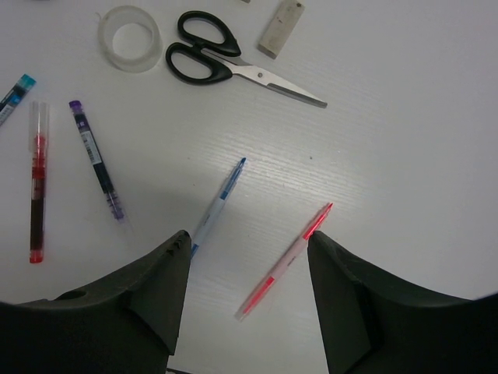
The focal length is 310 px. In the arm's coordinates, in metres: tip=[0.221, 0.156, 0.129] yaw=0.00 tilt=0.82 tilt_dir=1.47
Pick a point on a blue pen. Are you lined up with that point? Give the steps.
Blue pen: at (216, 206)
Going straight down, the gripper lands at: (233, 210)
Offset right in the image ≈ -0.016 m
Offset up in the image ≈ 0.004 m
Image right, in the arm's axes = (cos(yaw), sin(yaw)) = (cos(0.00), sin(0.00)) = (1.000, 0.000)
Image up, in the arm's axes = (-sin(yaw), cos(yaw)) = (0.000, 1.000)
Move = offset right × image right + offset up × image up = -0.016 × (1.000, 0.000) + 0.004 × (0.000, 1.000) = (-0.016, 0.004) m
Goal = tip + move = (0.221, 0.156) + (-0.016, 0.004) = (0.205, 0.160) m
Length of the move = √((-0.016)² + 0.004²) = 0.016 m
Lined up (within 0.02 m)? 0.016 < 0.02, so yes
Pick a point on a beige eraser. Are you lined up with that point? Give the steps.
Beige eraser: at (278, 30)
Going straight down, the gripper lands at: (233, 210)
Offset right in the image ≈ 0.043 m
Offset up in the image ≈ 0.166 m
Image right, in the arm's axes = (cos(yaw), sin(yaw)) = (cos(0.00), sin(0.00)) = (1.000, 0.000)
Image up, in the arm's axes = (-sin(yaw), cos(yaw)) = (0.000, 1.000)
Move = offset right × image right + offset up × image up = 0.043 × (1.000, 0.000) + 0.166 × (0.000, 1.000) = (0.043, 0.166) m
Goal = tip + move = (0.221, 0.156) + (0.043, 0.166) = (0.264, 0.322) m
Length of the move = √(0.043² + 0.166²) = 0.171 m
Lined up (within 0.02 m)? 0.171 ≥ 0.02, so no
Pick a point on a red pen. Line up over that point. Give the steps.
Red pen: at (39, 126)
Going straight down, the gripper lands at: (233, 210)
Offset right in the image ≈ -0.169 m
Offset up in the image ≈ 0.077 m
Image right, in the arm's axes = (cos(yaw), sin(yaw)) = (cos(0.00), sin(0.00)) = (1.000, 0.000)
Image up, in the arm's axes = (-sin(yaw), cos(yaw)) = (0.000, 1.000)
Move = offset right × image right + offset up × image up = -0.169 × (1.000, 0.000) + 0.077 × (0.000, 1.000) = (-0.169, 0.077) m
Goal = tip + move = (0.221, 0.156) + (-0.169, 0.077) = (0.052, 0.233) m
Length of the move = √((-0.169)² + 0.077²) = 0.186 m
Lined up before the move (within 0.02 m)? 0.186 ≥ 0.02, so no
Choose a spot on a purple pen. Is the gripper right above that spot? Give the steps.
Purple pen: at (82, 122)
Going straight down, the gripper lands at: (233, 210)
Offset right in the image ≈ -0.132 m
Offset up in the image ≈ 0.080 m
Image right, in the arm's axes = (cos(yaw), sin(yaw)) = (cos(0.00), sin(0.00)) = (1.000, 0.000)
Image up, in the arm's axes = (-sin(yaw), cos(yaw)) = (0.000, 1.000)
Move = offset right × image right + offset up × image up = -0.132 × (1.000, 0.000) + 0.080 × (0.000, 1.000) = (-0.132, 0.080) m
Goal = tip + move = (0.221, 0.156) + (-0.132, 0.080) = (0.089, 0.236) m
Length of the move = √((-0.132)² + 0.080²) = 0.154 m
Lined up (within 0.02 m)? 0.154 ≥ 0.02, so no
